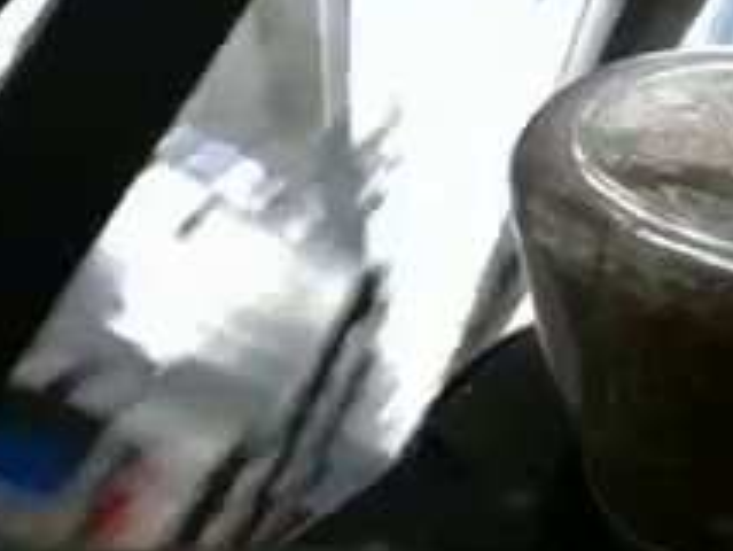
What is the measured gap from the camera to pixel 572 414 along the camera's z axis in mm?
77

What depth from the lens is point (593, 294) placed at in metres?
0.070

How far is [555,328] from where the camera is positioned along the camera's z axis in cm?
7.4

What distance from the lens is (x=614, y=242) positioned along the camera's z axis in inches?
2.75

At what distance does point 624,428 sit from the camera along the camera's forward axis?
7.3 centimetres

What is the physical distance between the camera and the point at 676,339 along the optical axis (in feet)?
0.218

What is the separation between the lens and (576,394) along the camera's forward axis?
0.239ft

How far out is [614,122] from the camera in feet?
0.269

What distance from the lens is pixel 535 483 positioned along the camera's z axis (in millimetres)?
69
